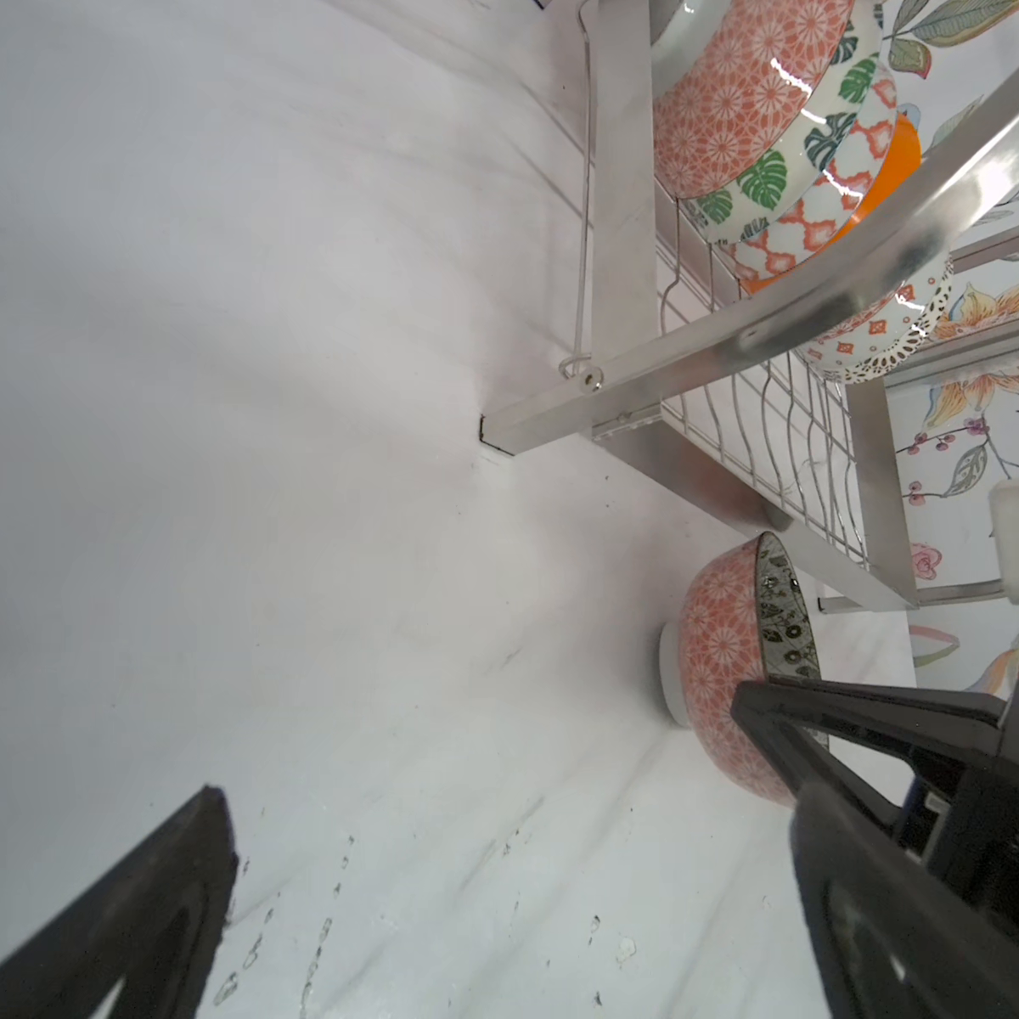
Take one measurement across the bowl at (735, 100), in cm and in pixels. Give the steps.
Real size ≈ 4.9 cm
Edge pixels: (702, 52), (792, 121)
Size in pixels = √((792 - 702)² + (121 - 52)²) = 113 px
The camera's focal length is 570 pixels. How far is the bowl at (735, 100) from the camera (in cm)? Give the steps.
Depth = focal length × real size / size in pixels = 570 × 4.9 / 113 = 24.7 cm
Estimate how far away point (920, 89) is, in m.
0.51
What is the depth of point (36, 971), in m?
0.06
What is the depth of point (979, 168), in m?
0.13
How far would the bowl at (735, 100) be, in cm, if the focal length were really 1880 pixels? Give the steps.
Depth = focal length × real size / size in pixels = 1880 × 4.9 / 113 = 81.5 cm
